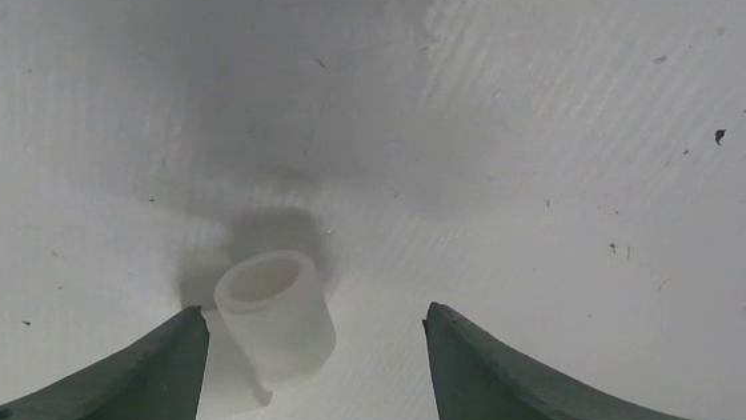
- will need to grip the white fitting at x=271, y=299, how wide is it
A: 3.1cm
B: 1.9cm
C: 1.1cm
D: 0.7cm
- A: 3.1cm
- Please tell me how long the white fitting at x=271, y=299 is.
A: 4.4cm
B: 15.2cm
C: 8.2cm
D: 28.3cm
- A: 4.4cm
- i need the depth for the white fitting at x=271, y=299
A: 15.5cm
B: 32.0cm
- A: 15.5cm
